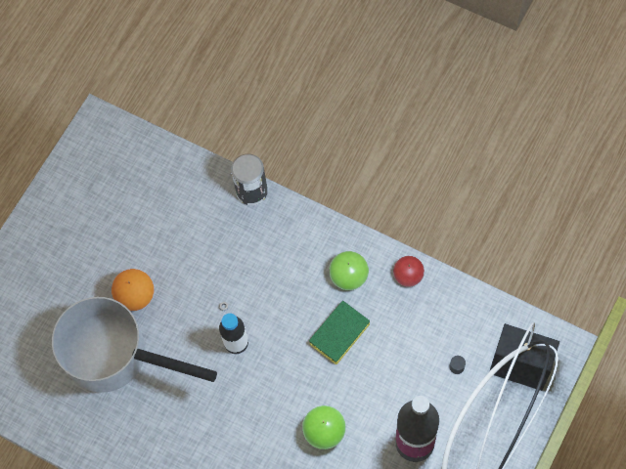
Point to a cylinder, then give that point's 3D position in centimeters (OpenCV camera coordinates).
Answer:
(457, 364), at (28.1, 25.4, 263.0)

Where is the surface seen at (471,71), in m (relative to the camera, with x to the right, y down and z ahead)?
(0.437, -0.448, 3.714)

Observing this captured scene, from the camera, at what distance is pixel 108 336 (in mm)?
2707

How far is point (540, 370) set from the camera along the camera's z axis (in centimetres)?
252.1

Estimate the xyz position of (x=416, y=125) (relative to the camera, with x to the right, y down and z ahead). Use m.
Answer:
(0.280, -0.295, 3.661)

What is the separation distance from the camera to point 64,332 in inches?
105.34

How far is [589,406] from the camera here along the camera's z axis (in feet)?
11.026

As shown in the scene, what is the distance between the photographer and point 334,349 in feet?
8.717

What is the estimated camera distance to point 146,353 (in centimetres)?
259.3

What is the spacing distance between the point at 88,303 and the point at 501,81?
151.9 centimetres

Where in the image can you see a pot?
(108, 347)

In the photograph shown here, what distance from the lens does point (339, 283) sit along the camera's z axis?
268.0 cm

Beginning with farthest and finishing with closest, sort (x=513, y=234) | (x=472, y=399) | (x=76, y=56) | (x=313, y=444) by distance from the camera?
(x=76, y=56), (x=513, y=234), (x=313, y=444), (x=472, y=399)

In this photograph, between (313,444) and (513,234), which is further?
(513,234)

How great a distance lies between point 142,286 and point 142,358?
0.156 metres

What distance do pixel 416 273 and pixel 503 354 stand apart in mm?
264

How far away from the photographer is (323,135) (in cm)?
366.1

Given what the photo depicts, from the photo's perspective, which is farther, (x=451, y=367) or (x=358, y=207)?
(x=358, y=207)

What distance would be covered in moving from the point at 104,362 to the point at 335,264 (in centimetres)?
50.0
